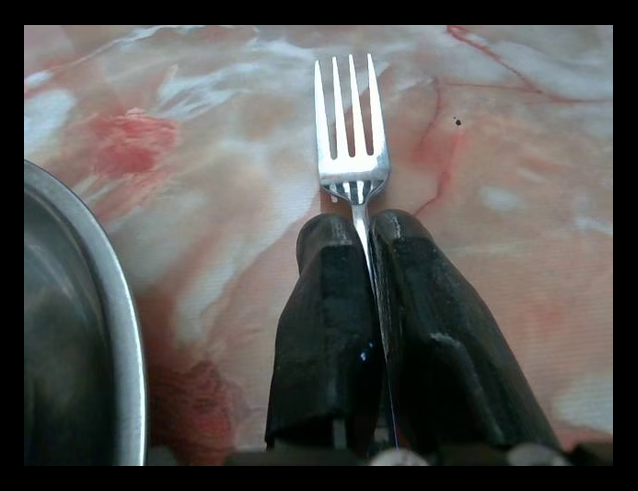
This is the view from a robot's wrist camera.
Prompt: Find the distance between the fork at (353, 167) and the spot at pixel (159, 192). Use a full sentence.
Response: The distance of the fork at (353, 167) from the spot at pixel (159, 192) is about 7.2 cm.

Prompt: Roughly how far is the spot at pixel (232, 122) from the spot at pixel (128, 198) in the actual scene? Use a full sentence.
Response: The actual distance between the spot at pixel (232, 122) and the spot at pixel (128, 198) is close to 5.4 cm.

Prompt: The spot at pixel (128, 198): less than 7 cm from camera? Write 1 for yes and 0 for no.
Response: 0

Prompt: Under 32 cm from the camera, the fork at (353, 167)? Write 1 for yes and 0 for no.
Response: 1

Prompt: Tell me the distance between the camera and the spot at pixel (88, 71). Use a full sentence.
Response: Relative to the camera, the spot at pixel (88, 71) sits at a depth of 19.9 cm.

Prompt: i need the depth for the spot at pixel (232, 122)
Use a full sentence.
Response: The spot at pixel (232, 122) lies at roughly 16.1 cm from the camera.

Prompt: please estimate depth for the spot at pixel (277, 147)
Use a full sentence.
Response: The spot at pixel (277, 147) lies at roughly 14.9 cm from the camera.

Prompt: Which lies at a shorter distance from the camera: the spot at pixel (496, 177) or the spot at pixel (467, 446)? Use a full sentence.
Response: Looking at the spot at pixel (496, 177) and the spot at pixel (467, 446), the camera sits closer to the spot at pixel (467, 446).

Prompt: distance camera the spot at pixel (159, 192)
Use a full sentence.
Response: From the viewpoint of this photo, the spot at pixel (159, 192) is 13.9 cm away.

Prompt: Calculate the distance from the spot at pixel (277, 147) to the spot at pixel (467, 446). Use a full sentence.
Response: The distance from the spot at pixel (277, 147) to the spot at pixel (467, 446) is 12.1 cm.

